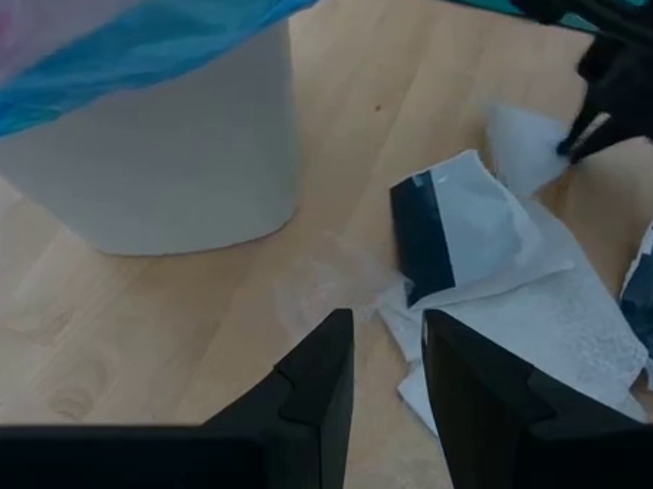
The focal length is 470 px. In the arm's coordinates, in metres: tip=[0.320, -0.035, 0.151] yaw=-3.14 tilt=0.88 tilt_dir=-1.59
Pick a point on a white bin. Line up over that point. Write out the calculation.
White bin: pixel (160, 168)
Where the gripper would land: (363, 437)
Error right in the image: about -0.095 m
Error up in the image: about 0.102 m
Image right, in the arm's axes = (cos(yaw), sin(yaw)) = (cos(-3.14), sin(-3.14)) = (-1.000, -0.002)
Image up, in the arm's axes = (-sin(yaw), cos(yaw)) = (0.002, -1.000)
Move = error right * image right + error up * image up = -0.095 * (-1.000, -0.002) + 0.102 * (0.002, -1.000) = (0.095, -0.102) m
Goal = tip + move = (0.320, -0.035) + (0.095, -0.102) = (0.415, -0.137) m
Distance to move = sqrt(0.095^2 + (-0.102)^2) = 0.139 m
Lined up before moving (within 0.02 m)? 0.139 >= 0.02, so no
